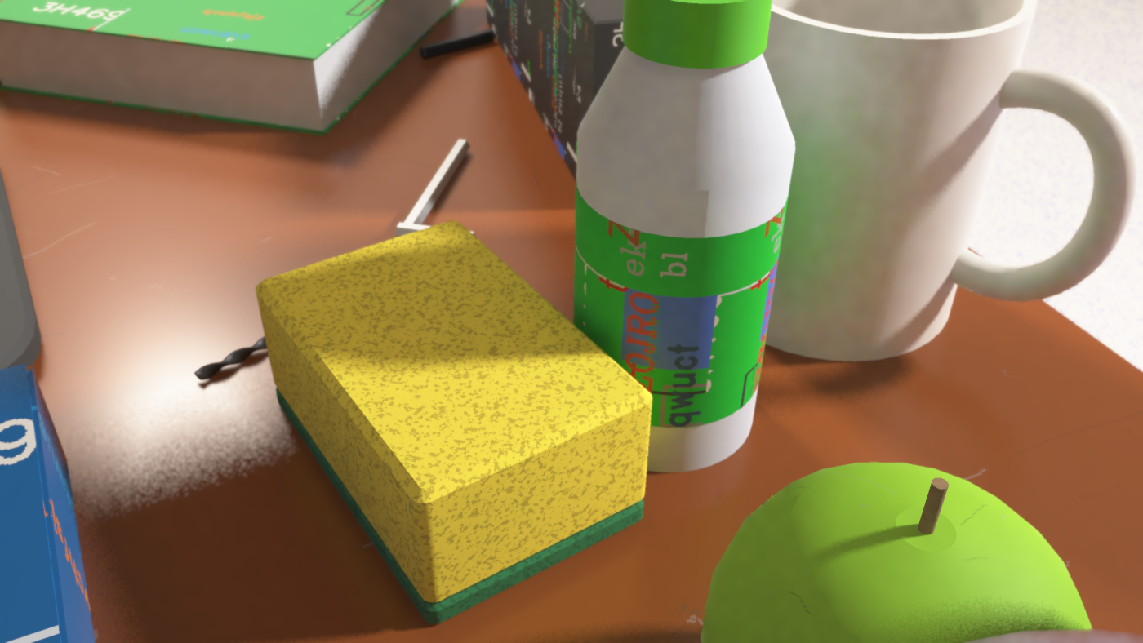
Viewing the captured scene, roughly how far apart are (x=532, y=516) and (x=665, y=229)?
0.219 feet

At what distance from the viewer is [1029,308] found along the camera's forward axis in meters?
0.319

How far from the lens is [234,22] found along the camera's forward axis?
16.32 inches

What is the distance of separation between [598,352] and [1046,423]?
0.128 metres

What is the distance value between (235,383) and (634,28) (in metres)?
0.149

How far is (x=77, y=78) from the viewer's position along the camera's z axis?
42.4cm

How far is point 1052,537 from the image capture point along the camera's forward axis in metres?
0.245

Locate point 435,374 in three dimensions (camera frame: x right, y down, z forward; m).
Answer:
(-0.030, 0.011, 0.228)

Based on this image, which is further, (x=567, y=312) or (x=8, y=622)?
(x=567, y=312)

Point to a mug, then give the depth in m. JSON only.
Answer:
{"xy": [916, 167], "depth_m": 0.261}

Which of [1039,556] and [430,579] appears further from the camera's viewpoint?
[430,579]

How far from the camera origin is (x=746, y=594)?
0.172 metres

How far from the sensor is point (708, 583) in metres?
0.233

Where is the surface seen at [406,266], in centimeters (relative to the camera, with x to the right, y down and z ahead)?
(-4.1, -1.4, 26.2)

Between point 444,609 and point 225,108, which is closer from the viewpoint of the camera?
point 444,609

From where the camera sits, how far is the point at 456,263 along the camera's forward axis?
26.3 cm

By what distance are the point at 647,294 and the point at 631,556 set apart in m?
0.060

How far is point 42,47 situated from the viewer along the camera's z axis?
41.9 centimetres
